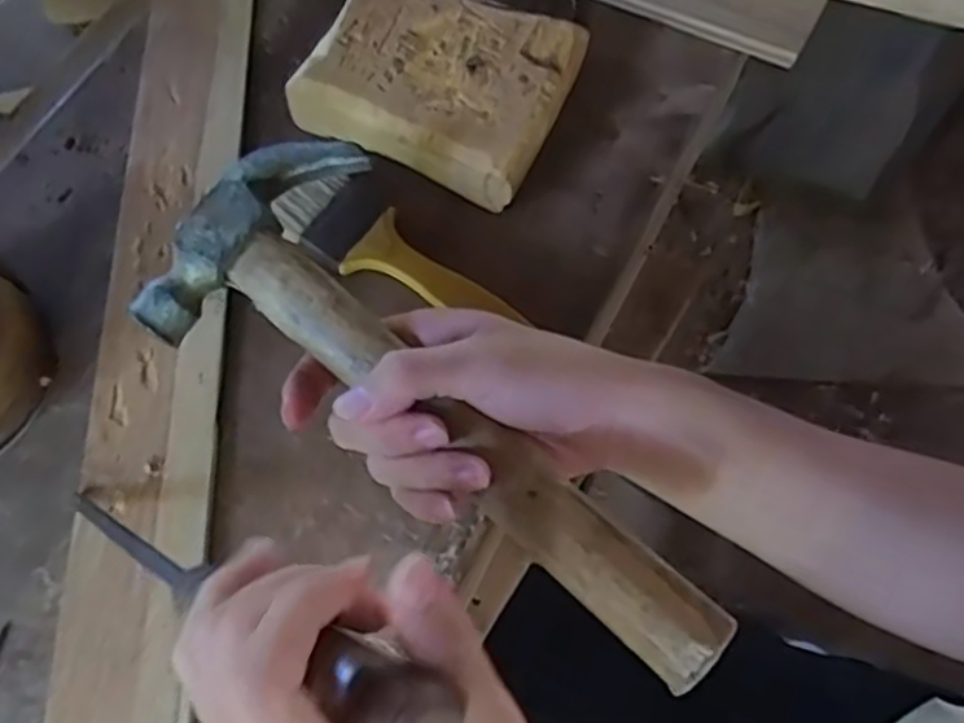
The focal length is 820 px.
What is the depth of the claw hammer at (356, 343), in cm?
33.4
